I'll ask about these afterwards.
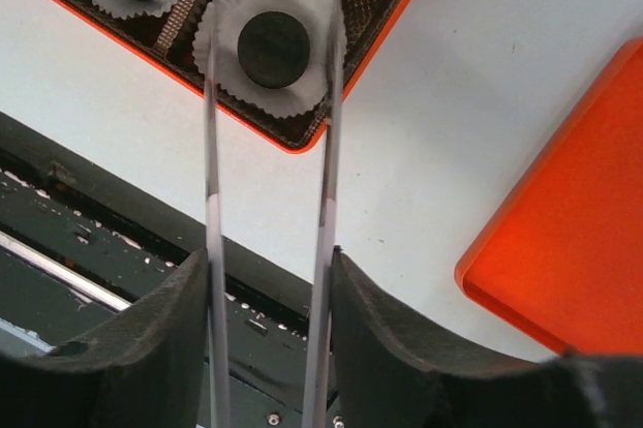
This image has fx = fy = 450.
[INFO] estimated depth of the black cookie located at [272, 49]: 28.5 centimetres
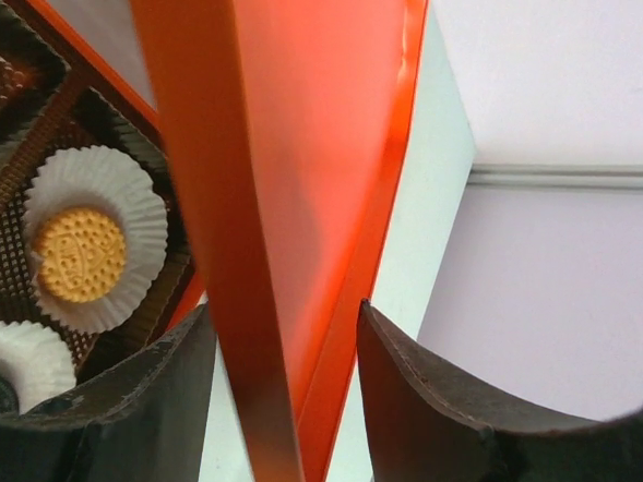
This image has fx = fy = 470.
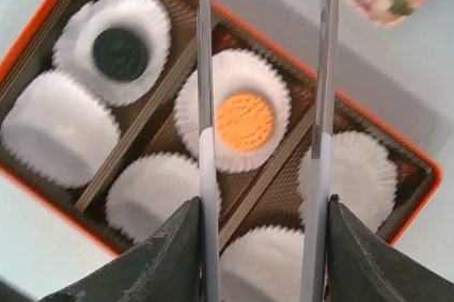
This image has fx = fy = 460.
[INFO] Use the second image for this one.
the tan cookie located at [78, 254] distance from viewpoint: 23.9 centimetres
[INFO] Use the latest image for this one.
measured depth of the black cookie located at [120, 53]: 38.3 centimetres
